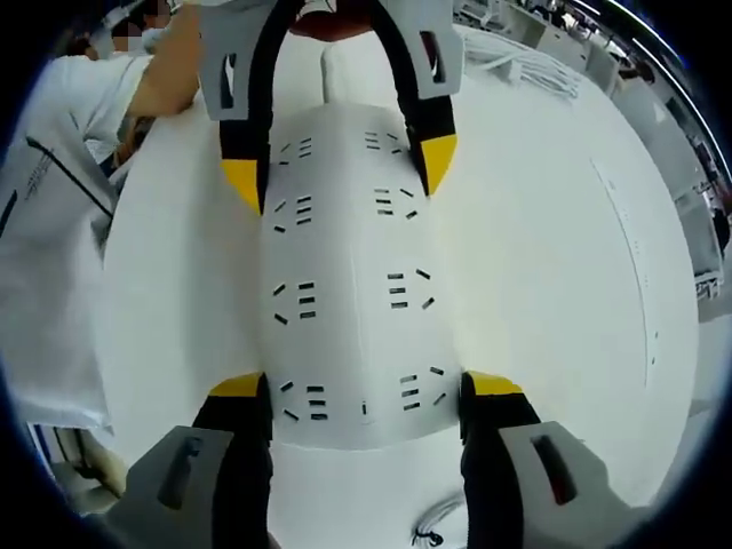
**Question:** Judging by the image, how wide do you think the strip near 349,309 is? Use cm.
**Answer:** 8.7

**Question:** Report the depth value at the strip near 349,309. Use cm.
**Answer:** 10.1

